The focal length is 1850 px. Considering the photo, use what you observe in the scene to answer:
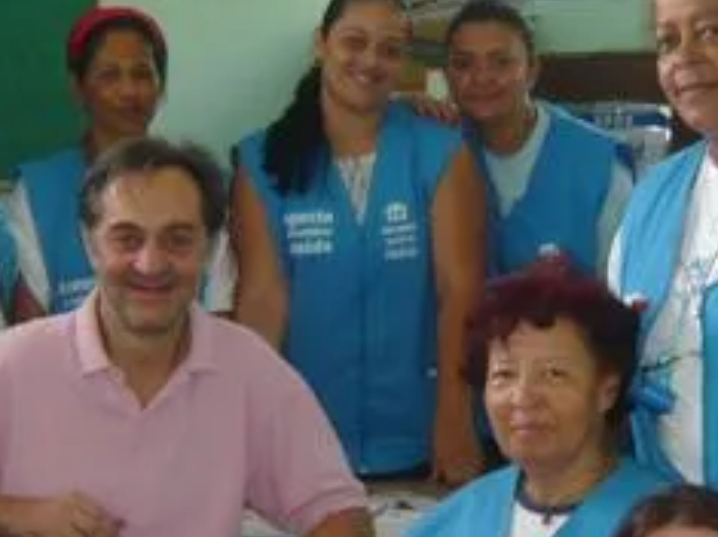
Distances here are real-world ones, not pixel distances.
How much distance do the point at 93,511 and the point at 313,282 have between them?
103 cm

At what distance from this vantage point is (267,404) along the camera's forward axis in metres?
2.81

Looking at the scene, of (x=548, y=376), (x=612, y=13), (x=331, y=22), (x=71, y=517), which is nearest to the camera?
(x=548, y=376)

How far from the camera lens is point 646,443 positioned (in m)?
2.34

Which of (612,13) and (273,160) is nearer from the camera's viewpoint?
(273,160)

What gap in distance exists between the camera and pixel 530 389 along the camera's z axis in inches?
85.1

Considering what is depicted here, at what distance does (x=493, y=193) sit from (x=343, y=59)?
1.66 ft

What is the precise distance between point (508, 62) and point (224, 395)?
1.25 m

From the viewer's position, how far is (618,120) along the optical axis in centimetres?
489

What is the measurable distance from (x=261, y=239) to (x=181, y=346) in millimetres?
766

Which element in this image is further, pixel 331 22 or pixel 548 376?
pixel 331 22

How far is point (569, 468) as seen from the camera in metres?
2.18

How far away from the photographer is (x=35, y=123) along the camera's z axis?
14.0ft

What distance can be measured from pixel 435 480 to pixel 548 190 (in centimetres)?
66

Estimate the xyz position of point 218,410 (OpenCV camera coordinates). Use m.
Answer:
(-0.21, 0.21, 2.76)

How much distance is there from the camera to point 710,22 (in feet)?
7.23

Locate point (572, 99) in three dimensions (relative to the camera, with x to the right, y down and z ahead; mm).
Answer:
(602, -477, 5171)

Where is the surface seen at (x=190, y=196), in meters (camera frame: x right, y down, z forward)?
(-0.24, -0.10, 2.66)

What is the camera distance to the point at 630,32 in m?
5.23

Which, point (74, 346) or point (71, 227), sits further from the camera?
point (71, 227)

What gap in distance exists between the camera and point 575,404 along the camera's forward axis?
2.16 meters

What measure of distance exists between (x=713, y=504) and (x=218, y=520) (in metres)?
1.08

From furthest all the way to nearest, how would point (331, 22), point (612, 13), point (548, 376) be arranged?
point (612, 13) → point (331, 22) → point (548, 376)
